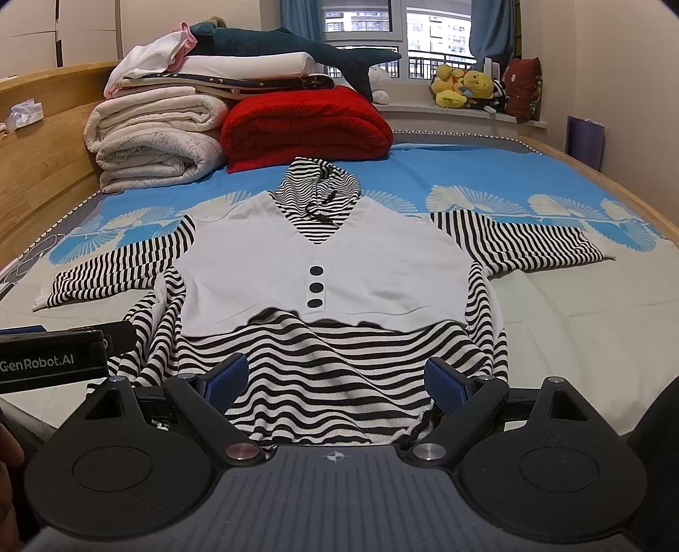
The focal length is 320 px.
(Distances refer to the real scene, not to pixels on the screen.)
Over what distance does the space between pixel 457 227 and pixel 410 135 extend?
3.274ft

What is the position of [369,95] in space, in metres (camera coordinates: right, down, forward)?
(0.126, -0.731, 1.069)

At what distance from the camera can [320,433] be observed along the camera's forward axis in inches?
10.35

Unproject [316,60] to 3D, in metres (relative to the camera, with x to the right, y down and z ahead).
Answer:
(-0.076, -0.843, 0.982)

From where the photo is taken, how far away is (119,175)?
97.3 cm

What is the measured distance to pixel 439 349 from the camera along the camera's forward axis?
0.320m

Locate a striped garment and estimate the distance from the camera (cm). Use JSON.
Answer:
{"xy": [323, 263], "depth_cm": 50.5}

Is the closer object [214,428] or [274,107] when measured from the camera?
[214,428]

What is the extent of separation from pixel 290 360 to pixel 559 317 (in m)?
0.369

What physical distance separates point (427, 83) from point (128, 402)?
7.990 ft

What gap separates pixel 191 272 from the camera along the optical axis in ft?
1.620

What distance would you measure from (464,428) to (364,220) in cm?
57.3

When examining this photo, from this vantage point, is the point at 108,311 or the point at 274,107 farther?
the point at 274,107

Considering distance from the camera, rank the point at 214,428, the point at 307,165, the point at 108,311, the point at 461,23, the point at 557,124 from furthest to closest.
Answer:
the point at 461,23, the point at 557,124, the point at 307,165, the point at 108,311, the point at 214,428

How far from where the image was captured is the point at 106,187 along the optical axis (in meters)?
0.988

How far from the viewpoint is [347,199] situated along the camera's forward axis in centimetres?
68.8

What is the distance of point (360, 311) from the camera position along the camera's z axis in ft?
1.331

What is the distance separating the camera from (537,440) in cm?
5.3
